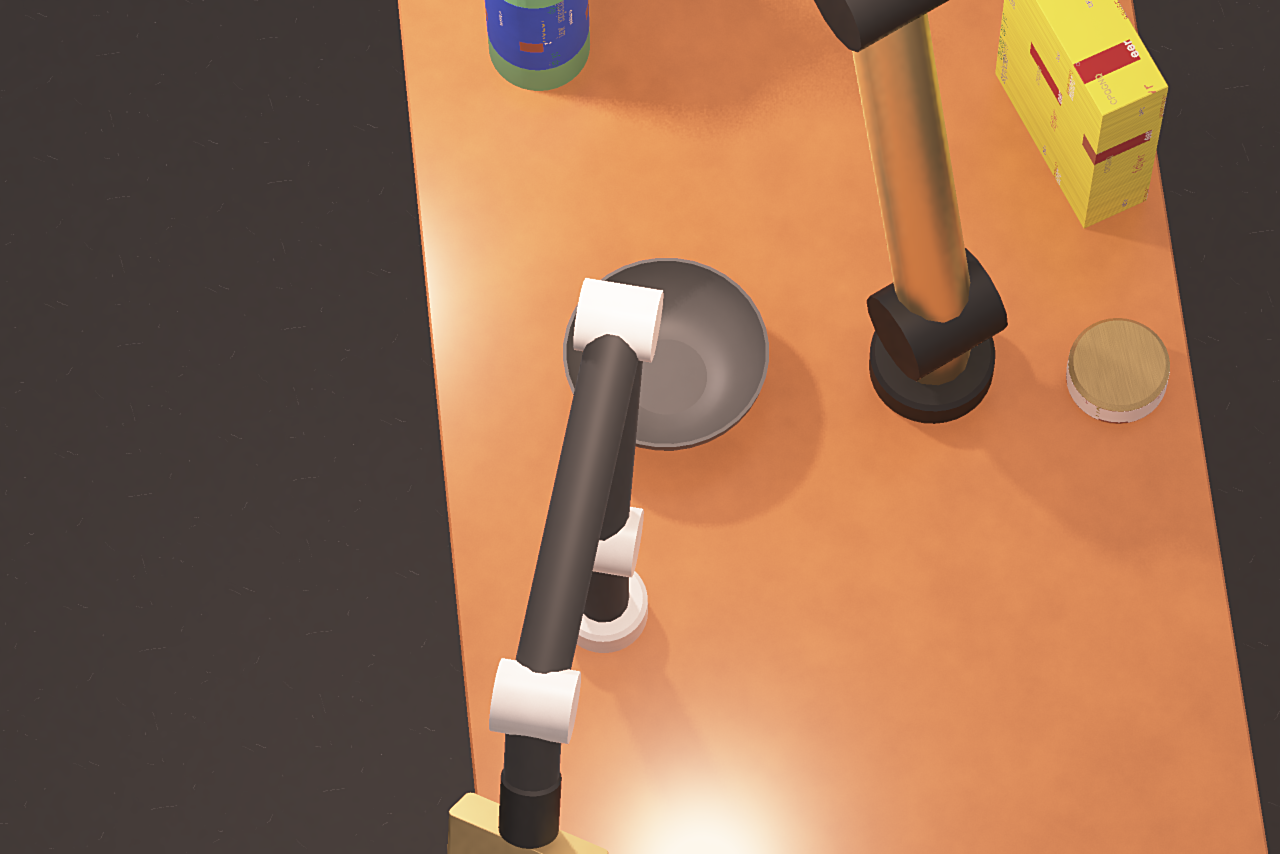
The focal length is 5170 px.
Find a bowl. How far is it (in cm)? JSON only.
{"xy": [691, 354], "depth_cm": 434.9}
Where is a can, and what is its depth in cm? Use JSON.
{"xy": [1117, 370], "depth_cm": 430.6}
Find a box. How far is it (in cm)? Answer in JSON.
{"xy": [1084, 98], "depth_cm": 422.1}
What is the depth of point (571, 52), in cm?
440.6
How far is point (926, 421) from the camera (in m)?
4.320
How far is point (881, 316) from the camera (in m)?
4.228
